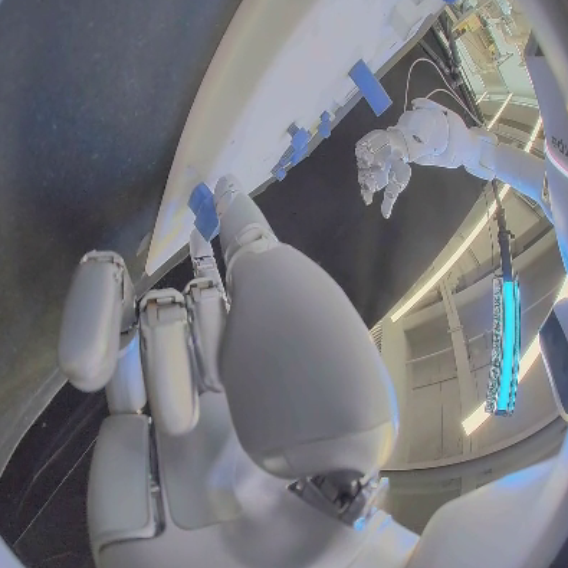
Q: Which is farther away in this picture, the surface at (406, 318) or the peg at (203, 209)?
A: surface at (406, 318)
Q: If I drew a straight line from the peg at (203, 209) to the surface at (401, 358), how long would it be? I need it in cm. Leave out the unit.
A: 308.0
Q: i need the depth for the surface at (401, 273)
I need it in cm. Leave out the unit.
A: 125.1
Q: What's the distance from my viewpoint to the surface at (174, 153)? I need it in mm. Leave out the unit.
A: 71
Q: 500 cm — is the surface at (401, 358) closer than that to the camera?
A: Yes.
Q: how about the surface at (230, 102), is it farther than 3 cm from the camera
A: Yes.
